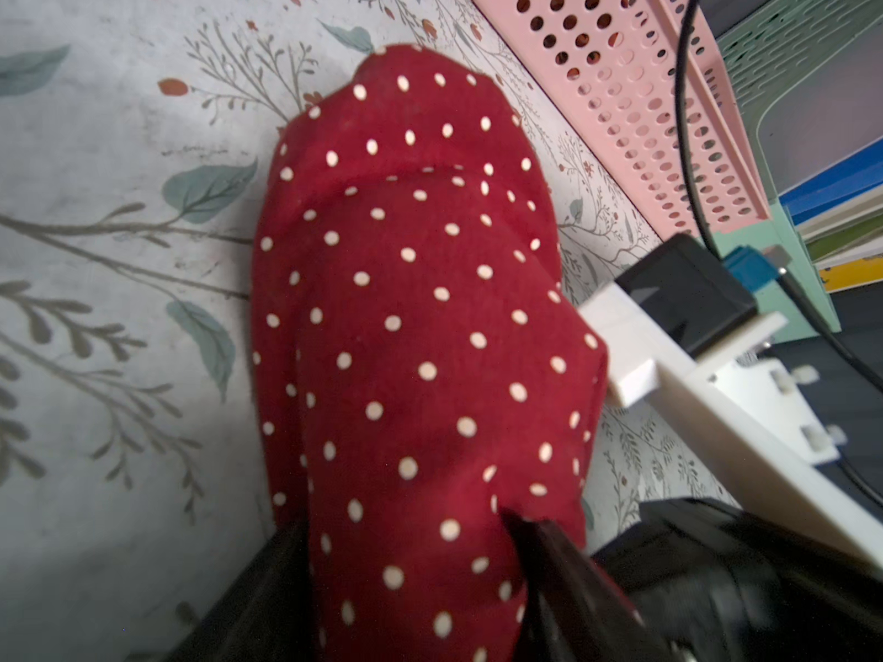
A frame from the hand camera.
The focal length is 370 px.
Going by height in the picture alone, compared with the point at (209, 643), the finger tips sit higher.
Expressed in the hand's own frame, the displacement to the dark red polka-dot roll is 4 millimeters right, 47 millimeters up and 4 millimeters forward.
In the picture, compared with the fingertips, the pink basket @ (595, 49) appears higher.
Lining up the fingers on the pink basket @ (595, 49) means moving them 123 millimeters right and 133 millimeters up.
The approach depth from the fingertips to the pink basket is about 240 millimeters.
